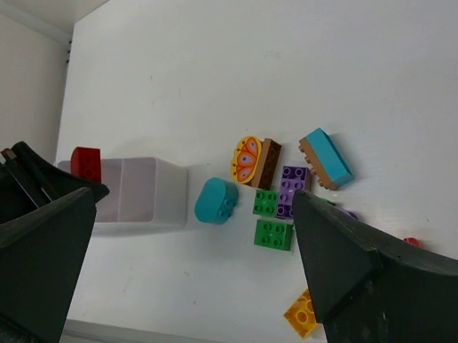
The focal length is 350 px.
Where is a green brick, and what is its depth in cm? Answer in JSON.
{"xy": [272, 234], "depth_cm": 41.4}
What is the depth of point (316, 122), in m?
0.437
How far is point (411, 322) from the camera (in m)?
0.064
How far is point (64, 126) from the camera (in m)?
0.806
